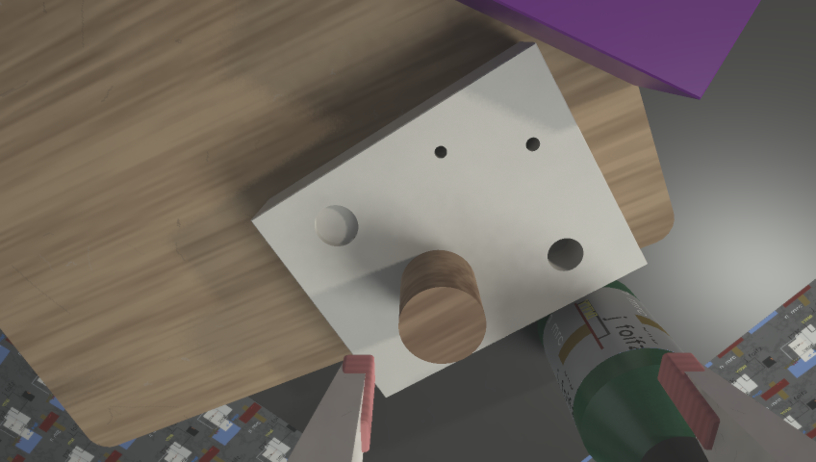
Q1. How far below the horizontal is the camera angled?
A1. around 70 degrees

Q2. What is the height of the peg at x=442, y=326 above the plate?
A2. around 1.6 in

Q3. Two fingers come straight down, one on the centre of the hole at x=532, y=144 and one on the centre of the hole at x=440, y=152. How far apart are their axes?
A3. around 1.6 in

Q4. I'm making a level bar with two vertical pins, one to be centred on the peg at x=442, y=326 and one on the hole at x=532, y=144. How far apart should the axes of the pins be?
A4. around 3.2 in

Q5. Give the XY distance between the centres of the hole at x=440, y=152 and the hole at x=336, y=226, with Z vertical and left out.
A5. around 2.4 in

